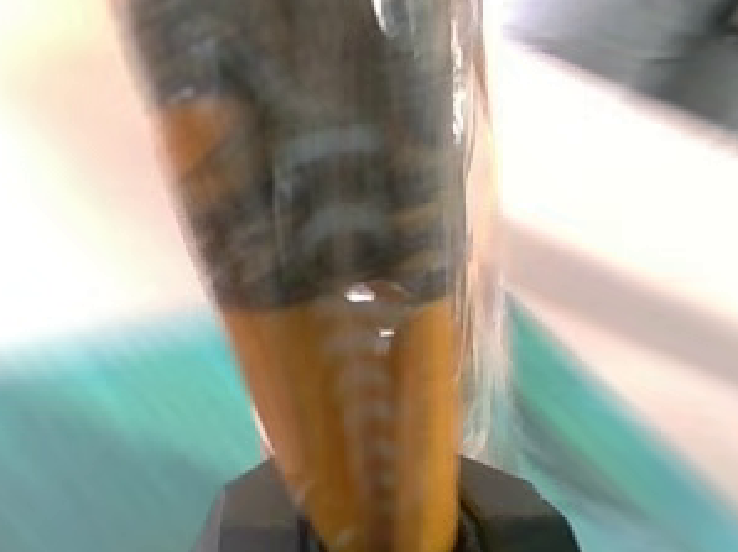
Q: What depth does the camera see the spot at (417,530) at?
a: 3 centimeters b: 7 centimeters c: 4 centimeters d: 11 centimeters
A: b
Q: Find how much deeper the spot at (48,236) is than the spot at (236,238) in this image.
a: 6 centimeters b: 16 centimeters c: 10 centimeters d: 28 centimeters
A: b
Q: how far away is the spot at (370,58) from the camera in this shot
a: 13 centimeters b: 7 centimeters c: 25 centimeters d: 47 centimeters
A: b
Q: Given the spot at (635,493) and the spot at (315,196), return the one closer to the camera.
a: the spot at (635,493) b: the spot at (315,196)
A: b
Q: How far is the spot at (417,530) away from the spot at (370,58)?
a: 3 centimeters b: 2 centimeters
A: a
